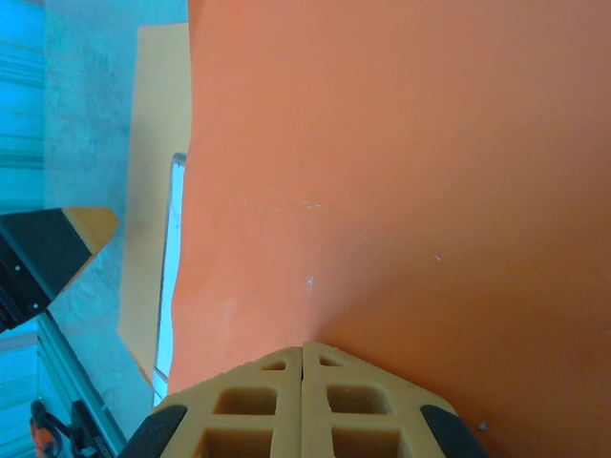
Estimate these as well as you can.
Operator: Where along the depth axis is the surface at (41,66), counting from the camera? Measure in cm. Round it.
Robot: 51 centimeters
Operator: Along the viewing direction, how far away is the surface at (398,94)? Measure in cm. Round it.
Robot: 8 centimeters
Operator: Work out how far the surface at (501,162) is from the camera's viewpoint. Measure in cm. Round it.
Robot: 6 centimeters
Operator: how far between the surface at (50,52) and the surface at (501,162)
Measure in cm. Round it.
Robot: 58 centimeters
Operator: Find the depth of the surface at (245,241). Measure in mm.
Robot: 106 millimeters
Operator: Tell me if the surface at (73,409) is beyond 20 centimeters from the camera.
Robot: yes
